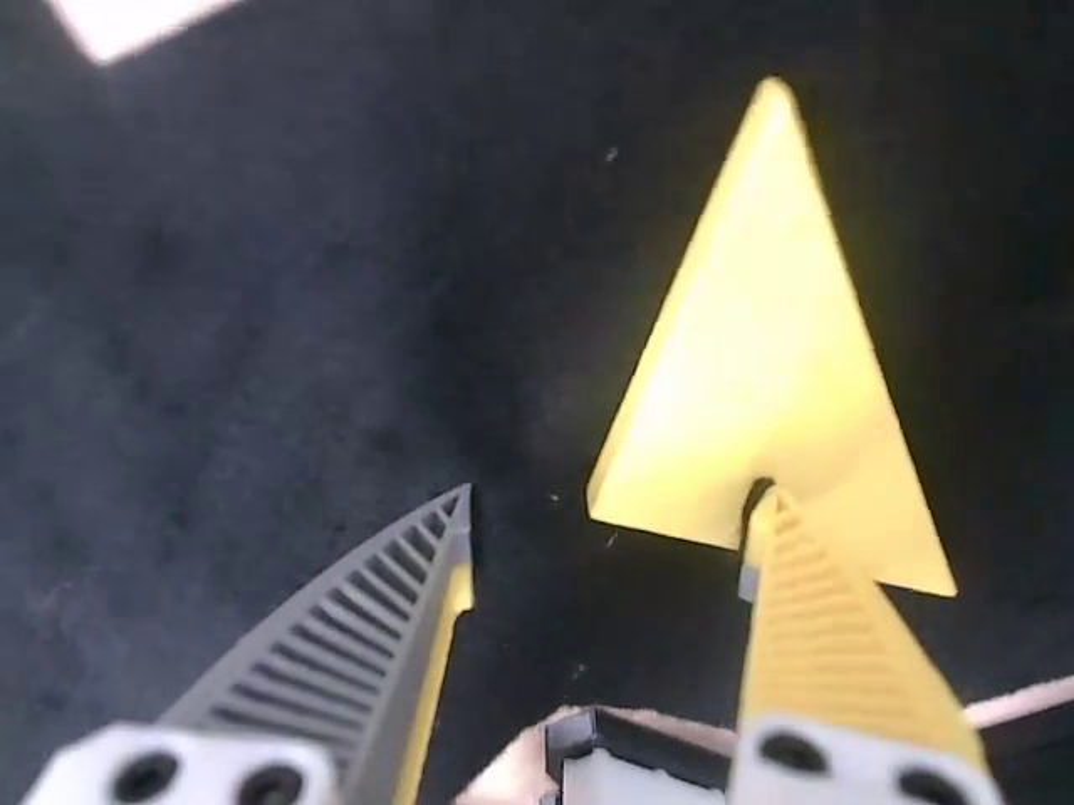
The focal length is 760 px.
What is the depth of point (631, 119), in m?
0.099
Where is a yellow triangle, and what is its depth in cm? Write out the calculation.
Location: (759, 381)
Opposite edges: (616, 417), (866, 335)
Size in the image = √((866 - 616)² + (417 - 335)²) = 263 px
Physical size ≈ 3.9 cm
Distance from the camera = focal length · physical size / size in the image = 760 · 3.9 / 263 = 11.3 cm
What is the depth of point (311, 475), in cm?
12.9
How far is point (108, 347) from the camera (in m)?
0.117
